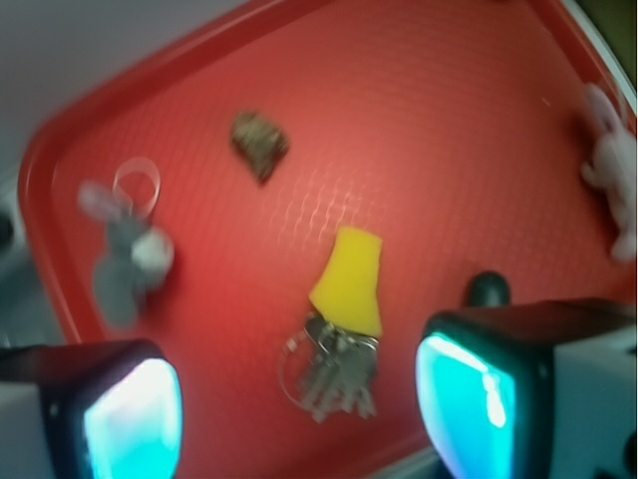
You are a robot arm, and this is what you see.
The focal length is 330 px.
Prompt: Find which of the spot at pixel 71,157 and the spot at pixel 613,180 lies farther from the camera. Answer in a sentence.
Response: My answer is the spot at pixel 71,157.

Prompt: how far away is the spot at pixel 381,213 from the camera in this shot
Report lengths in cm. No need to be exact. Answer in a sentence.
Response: The spot at pixel 381,213 sits about 20 centimeters away.

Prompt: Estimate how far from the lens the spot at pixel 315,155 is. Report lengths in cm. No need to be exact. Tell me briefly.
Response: 21 centimeters from the camera.

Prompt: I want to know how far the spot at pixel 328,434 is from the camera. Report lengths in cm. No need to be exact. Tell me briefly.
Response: Roughly 20 centimeters.

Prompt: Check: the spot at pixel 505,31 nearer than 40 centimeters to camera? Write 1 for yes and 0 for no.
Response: 1

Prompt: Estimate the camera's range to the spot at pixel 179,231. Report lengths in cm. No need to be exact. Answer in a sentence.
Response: It's roughly 21 centimeters from the lens.

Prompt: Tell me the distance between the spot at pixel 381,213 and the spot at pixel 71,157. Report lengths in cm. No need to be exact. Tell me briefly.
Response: Straight line: 22 centimeters.

